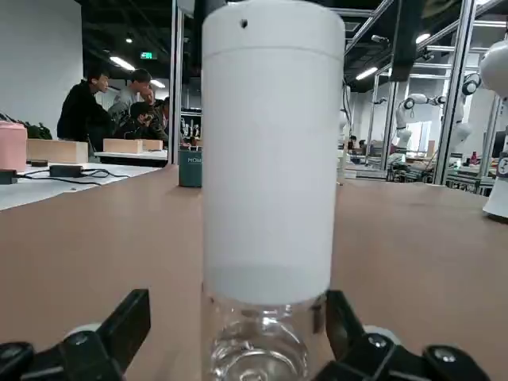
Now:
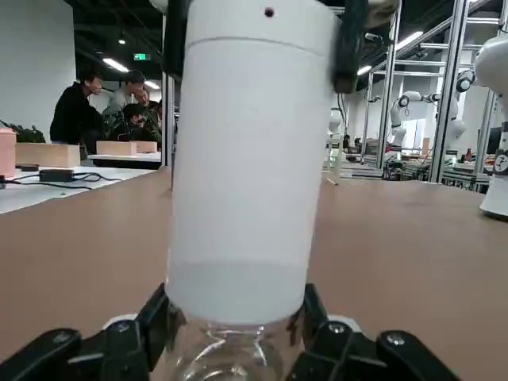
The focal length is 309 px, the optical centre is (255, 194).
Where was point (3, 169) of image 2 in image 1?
[14, 164]
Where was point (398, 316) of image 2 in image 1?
[399, 308]
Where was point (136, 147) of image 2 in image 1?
[142, 145]
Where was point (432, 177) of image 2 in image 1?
[437, 179]
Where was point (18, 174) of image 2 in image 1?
[29, 169]
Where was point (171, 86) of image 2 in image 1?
[178, 85]
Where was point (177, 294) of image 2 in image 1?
moved
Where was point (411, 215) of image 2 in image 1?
[414, 216]
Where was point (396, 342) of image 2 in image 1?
on the gripper
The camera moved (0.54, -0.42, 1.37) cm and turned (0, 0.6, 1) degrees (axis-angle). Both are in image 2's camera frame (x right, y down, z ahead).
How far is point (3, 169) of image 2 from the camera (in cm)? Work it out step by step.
In image 1: (14, 164)
Lens distortion: small
Without the rotation = (14, 164) rotated by (0, -0.6, -1) degrees = (8, 168)
Disparity in x = 8 - 3 = 5 px, too small to triangulate
Depth ≈ 93.6 cm
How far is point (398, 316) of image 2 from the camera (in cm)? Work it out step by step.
In image 1: (399, 308)
Lens distortion: small
Without the rotation = (399, 308) rotated by (0, -0.6, -1) degrees = (397, 305)
Disparity in y = 305 - 316 = -11 px
Pixels from centre = 305 - 194 = 111 px
Depth = (focal length × move down - pixels from centre × move ahead) / disparity = (309 × (-0.42) - 111 × 1.37) / (-11) = (-129.78 - 152.07) / (-11) = -281.85 / (-11) = 25.6 cm
